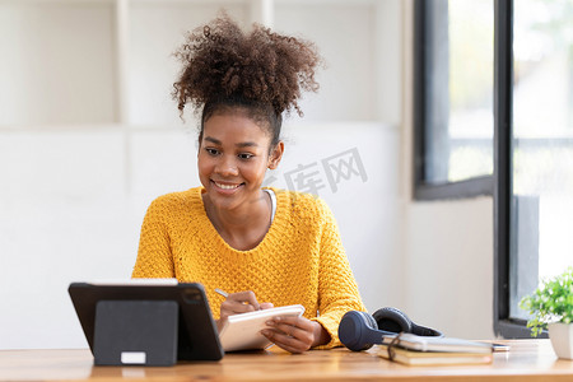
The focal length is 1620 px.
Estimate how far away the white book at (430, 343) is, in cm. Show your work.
Edges: (383, 339), (492, 350)
True size ≈ 16.7 cm
Size in pixels = √((492 - 383)² + (350 - 339)²) = 110 px
Depth = focal length × true size / size in pixels = 1620 × 16.7 / 110 = 245.9 cm
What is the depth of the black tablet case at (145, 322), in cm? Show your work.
Edges: (80, 324), (214, 320)
True size ≈ 20.2 cm
Size in pixels = √((214 - 80)² + (324 - 320)²) = 134 px
Depth = focal length × true size / size in pixels = 1620 × 20.2 / 134 = 244.2 cm
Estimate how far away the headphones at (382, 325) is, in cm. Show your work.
Edges: (343, 346), (433, 329)
True size ≈ 14.8 cm
Size in pixels = √((433 - 343)² + (346 - 329)²) = 92 px
Depth = focal length × true size / size in pixels = 1620 × 14.8 / 92 = 260.6 cm
